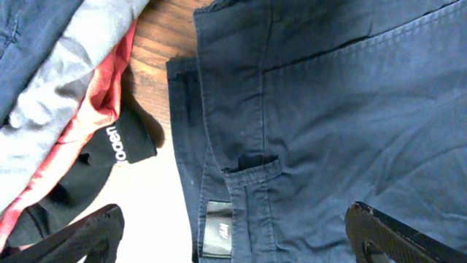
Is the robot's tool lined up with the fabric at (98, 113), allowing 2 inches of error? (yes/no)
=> No
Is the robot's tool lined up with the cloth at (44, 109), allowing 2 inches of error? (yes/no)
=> No
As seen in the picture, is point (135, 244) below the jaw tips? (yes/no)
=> Yes
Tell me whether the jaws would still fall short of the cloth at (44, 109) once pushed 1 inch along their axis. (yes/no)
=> Yes
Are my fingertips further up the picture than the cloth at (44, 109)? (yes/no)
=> No
